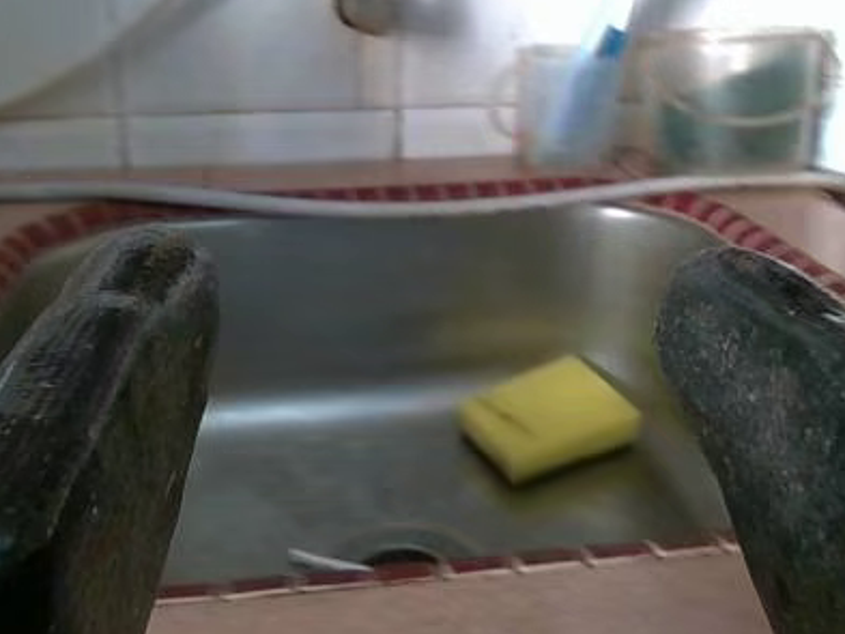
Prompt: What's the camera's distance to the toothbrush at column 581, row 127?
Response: That's 56.3 centimeters.

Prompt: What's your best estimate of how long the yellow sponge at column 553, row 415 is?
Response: Looks like 9.6 centimeters.

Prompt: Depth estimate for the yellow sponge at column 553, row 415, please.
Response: It's about 53.0 centimeters away.

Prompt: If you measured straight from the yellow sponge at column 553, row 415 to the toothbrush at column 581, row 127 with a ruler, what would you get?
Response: Roughly 18.5 centimeters.

